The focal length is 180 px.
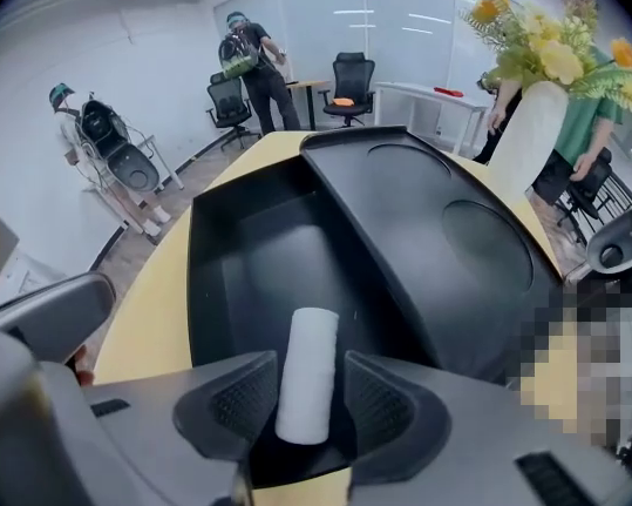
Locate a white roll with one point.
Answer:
[308, 369]

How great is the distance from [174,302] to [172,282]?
2.4 centimetres

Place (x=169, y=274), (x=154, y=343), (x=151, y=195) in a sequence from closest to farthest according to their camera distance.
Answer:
(x=154, y=343) → (x=169, y=274) → (x=151, y=195)

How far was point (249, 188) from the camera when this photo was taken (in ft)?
0.548

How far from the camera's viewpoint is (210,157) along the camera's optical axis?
86.68 inches

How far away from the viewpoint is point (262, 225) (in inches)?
7.10

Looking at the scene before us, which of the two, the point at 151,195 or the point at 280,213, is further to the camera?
the point at 151,195

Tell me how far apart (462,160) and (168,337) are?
50.5 centimetres

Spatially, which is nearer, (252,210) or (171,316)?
(171,316)

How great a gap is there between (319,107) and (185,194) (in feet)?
7.002

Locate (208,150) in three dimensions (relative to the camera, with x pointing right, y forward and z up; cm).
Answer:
(-172.7, 242.8, 168.8)

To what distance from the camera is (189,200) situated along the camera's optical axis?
1.557 m

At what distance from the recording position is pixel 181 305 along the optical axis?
13.0 centimetres

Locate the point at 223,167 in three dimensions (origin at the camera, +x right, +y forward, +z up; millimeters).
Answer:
(-1106, 1906, 1051)

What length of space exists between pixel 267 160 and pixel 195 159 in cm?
296.8

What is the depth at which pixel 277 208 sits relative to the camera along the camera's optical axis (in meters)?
0.192

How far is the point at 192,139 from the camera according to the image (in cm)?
209.5

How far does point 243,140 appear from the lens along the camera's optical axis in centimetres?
244.7
